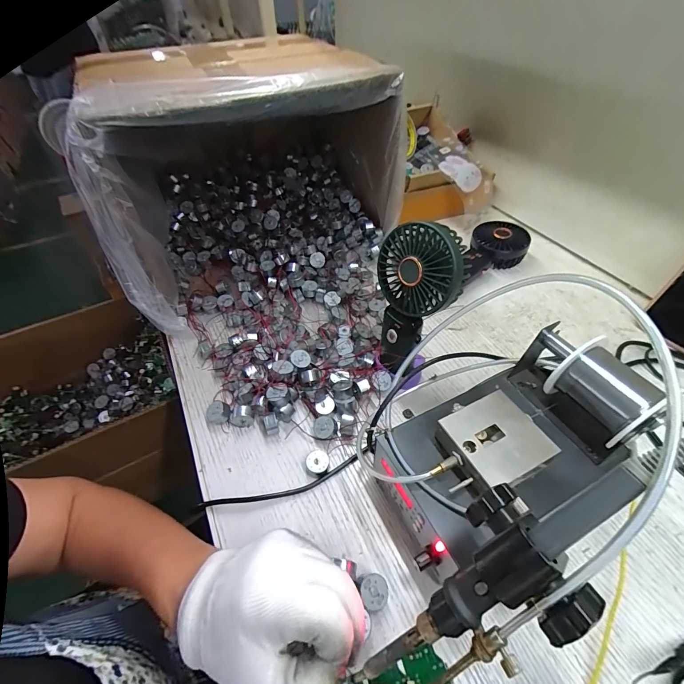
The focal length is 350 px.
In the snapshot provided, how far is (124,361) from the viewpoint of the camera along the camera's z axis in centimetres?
64.1

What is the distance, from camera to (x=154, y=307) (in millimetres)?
437

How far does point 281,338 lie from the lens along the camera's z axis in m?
0.438

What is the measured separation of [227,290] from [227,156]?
0.222m

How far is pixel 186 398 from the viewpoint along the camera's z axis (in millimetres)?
411

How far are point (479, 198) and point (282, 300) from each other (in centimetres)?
39.0

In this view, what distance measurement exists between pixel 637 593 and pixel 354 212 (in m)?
0.568

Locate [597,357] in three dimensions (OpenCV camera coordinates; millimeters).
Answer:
(199, 12, 273)

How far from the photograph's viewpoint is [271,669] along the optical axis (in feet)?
0.633

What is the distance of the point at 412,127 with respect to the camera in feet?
2.074

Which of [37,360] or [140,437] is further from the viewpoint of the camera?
[37,360]

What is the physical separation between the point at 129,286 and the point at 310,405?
0.256 m

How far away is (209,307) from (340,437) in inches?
10.52

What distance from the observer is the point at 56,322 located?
24.48 inches

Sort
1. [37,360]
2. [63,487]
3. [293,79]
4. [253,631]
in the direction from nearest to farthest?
[253,631], [63,487], [293,79], [37,360]

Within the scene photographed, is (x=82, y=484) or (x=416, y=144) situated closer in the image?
(x=82, y=484)

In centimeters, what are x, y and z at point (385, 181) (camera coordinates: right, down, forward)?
(6.3, -23.2, 50.9)

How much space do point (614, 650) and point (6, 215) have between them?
2.319 meters

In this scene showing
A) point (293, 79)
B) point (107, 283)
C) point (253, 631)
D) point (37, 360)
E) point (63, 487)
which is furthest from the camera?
point (107, 283)

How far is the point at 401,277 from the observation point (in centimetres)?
33.7

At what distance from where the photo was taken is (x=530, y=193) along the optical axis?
62.3 centimetres

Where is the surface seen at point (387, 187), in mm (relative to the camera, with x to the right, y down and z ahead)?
(66, -227, 515)
